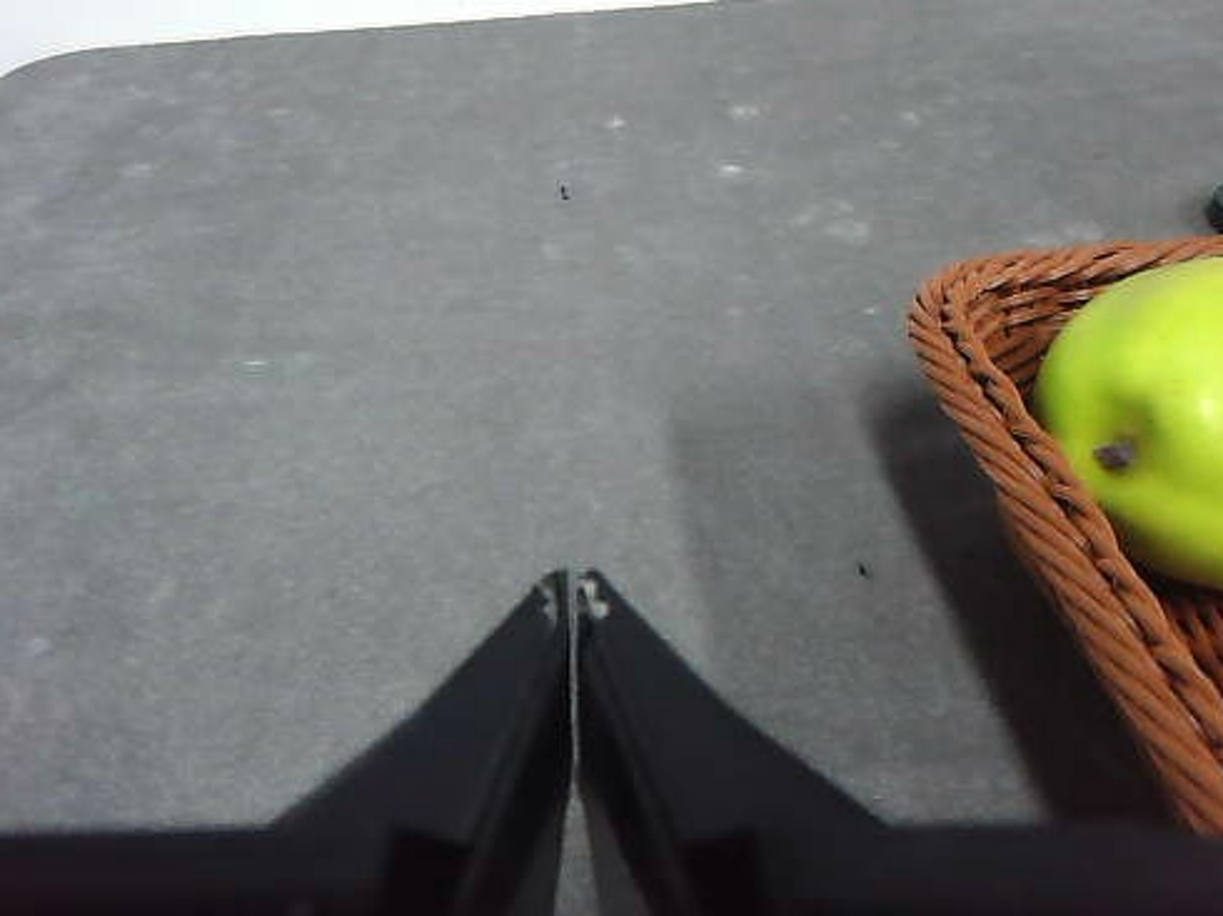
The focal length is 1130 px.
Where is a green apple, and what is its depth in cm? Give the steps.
Location: (1194, 393)
Endpoints: (1193, 260), (1193, 582)
Size in the image = 582 - 260 = 322 px
Physical size ~ 7.0 cm
Distance = focal length * physical size / size in the image = 1130 * 7.0 / 322 = 24.6 cm
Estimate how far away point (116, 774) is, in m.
0.258
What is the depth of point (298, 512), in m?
0.331
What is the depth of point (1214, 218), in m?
0.442
